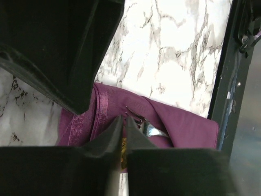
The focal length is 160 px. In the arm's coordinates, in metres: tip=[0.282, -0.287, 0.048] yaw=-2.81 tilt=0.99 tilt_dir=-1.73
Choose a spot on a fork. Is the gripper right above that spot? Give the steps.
Fork: pixel (149, 130)
Going straight down, the gripper lands at: (109, 116)
Error right in the picture ~ 0.045 m
Error up in the picture ~ -0.019 m
Picture right, in the arm's axes = (cos(yaw), sin(yaw)) = (cos(-2.81), sin(-2.81)) = (-0.946, -0.326)
Picture up, in the arm's axes = (-sin(yaw), cos(yaw)) = (0.326, -0.946)
Move = error right * picture right + error up * picture up = 0.045 * (-0.946, -0.326) + (-0.019) * (0.326, -0.946) = (-0.049, 0.003) m
Target = tip + move = (0.282, -0.287) + (-0.049, 0.003) = (0.233, -0.284) m
Distance to move = sqrt((-0.049)**2 + 0.003**2) = 0.049 m
Lined up (within 0.02 m)? 0.049 >= 0.02, so no
